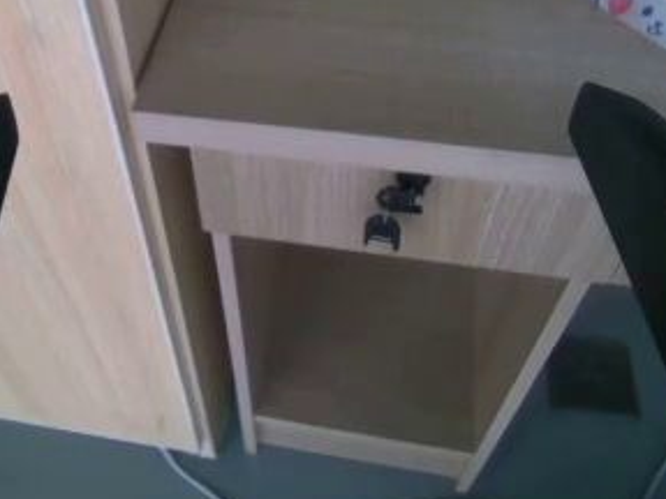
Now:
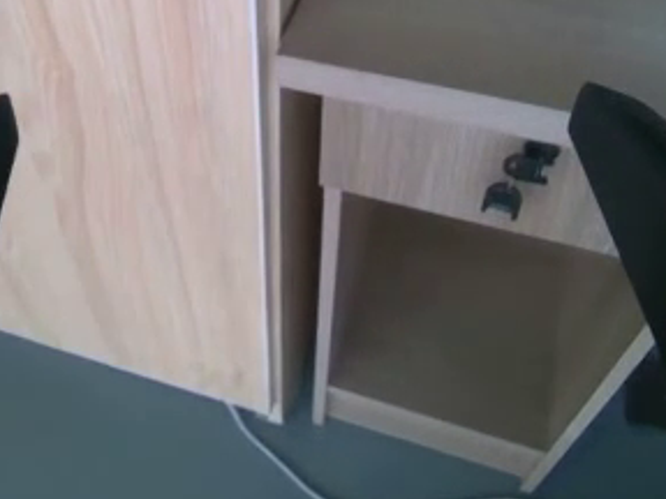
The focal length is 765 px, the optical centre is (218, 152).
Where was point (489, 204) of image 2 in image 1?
[369, 236]
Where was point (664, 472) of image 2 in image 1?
[589, 452]
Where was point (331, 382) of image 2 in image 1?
[257, 412]
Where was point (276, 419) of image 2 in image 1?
[208, 454]
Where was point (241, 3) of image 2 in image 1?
[85, 63]
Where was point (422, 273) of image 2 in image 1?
[336, 288]
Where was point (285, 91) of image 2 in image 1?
[151, 145]
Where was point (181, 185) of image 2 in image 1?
[63, 246]
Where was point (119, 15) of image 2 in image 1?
out of view
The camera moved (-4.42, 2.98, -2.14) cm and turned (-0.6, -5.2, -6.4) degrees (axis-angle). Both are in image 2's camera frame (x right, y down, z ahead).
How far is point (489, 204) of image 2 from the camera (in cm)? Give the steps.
In image 1: (369, 236)
Lens distortion: small
Corrected for the turn = (369, 236) rotated by (0.6, 5.2, 6.4) degrees = (432, 250)
Shift in x = 432 − 489 = -57 px
Pixels from centre = 432 − 218 = 214 px
Depth = (focal length × move right − pixels from centre × move ahead) ÷ shift = (765 × (-4.42) − 214 × (-2.14)) ÷ (-57) = (-3381.3 − (-457.96)) ÷ (-57) = -2923.34 ÷ (-57) = 51.3 cm
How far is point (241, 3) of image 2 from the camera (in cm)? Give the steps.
In image 1: (85, 63)
Lens distortion: small
Corrected for the turn = (85, 63) rotated by (0.6, 5.2, 6.4) degrees = (166, 46)
Shift in x = 166 − 241 = -75 px
Pixels from centre = 166 − 218 = -52 px
Depth = (focal length × move right − pixels from centre × move ahead) ÷ shift = (765 × (-4.42) − (-52) × (-2.14)) ÷ (-75) = (-3381.3 − 111.28) ÷ (-75) = -3492.58 ÷ (-75) = 46.6 cm
